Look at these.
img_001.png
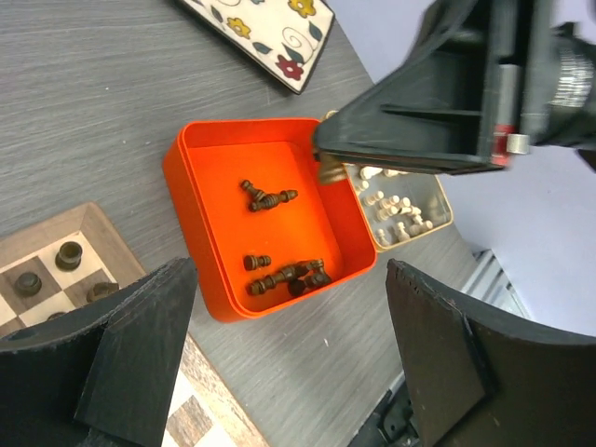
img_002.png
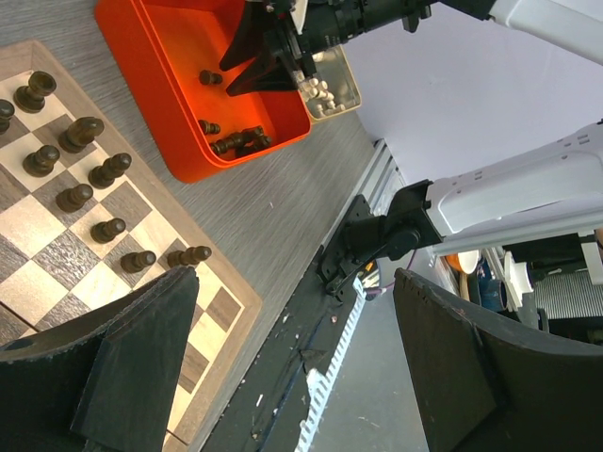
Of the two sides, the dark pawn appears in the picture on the left.
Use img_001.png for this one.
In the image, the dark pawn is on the left.
